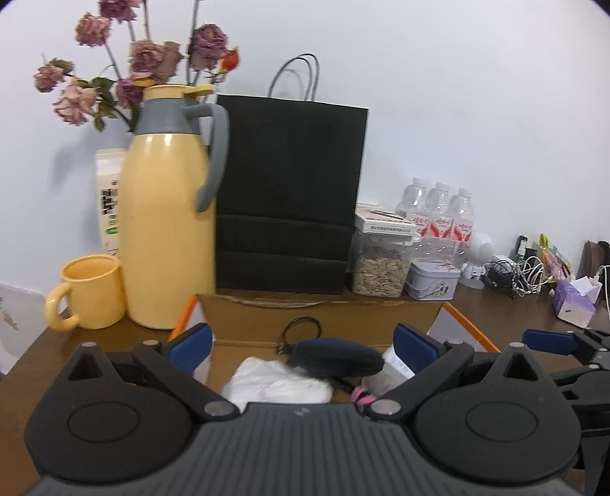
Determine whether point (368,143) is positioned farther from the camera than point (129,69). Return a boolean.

True

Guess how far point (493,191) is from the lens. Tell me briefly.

That's 60.4 centimeters.

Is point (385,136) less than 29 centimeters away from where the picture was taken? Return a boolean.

False

